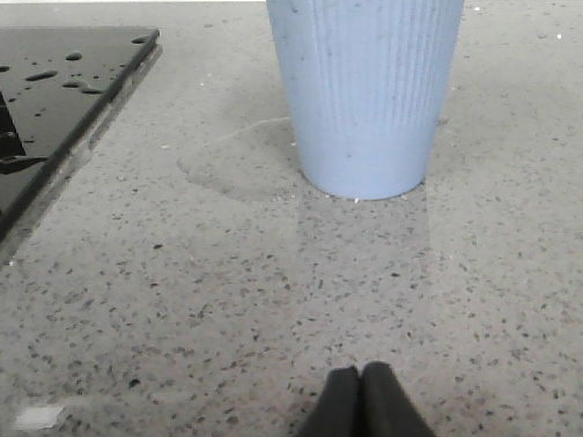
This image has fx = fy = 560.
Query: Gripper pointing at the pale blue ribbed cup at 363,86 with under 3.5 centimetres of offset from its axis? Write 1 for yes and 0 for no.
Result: 0
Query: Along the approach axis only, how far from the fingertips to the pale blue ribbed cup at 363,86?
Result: About 11 centimetres.
